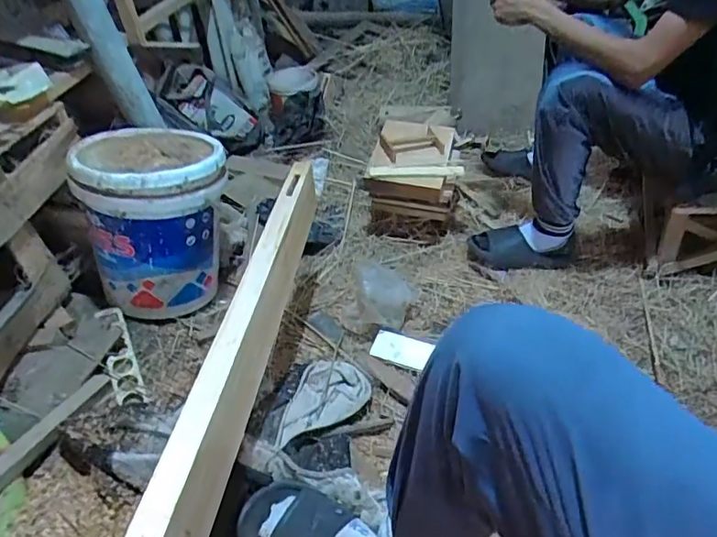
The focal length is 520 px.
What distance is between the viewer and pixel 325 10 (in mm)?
2448

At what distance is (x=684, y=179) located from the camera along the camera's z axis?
121.3cm

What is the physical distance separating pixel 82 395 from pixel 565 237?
1.099 m

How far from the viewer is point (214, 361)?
0.723 metres

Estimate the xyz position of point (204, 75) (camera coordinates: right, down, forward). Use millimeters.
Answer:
(-455, -569, 1544)

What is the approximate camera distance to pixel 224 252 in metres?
1.295

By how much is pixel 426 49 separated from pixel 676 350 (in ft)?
4.594

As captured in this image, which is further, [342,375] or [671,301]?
[671,301]

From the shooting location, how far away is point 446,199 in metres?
1.321

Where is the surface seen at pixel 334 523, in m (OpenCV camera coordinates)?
(-0.036, 0.377, 0.773)

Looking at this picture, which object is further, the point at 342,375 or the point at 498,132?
the point at 498,132

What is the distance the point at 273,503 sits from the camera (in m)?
0.769

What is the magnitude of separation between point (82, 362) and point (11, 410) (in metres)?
0.136

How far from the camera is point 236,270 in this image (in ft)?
4.228

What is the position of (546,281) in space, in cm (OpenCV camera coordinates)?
(44.4, 3.1, 123.3)

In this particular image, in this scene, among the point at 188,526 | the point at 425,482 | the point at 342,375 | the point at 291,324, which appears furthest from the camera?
the point at 291,324

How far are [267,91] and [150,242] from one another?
988mm

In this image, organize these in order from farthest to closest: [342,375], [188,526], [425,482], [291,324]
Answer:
[291,324], [342,375], [188,526], [425,482]

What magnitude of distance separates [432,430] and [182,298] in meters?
0.815

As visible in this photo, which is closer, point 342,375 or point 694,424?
point 694,424

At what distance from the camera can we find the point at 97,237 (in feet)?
3.410

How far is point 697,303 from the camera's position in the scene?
1.128m

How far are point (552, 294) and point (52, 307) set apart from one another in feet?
3.598
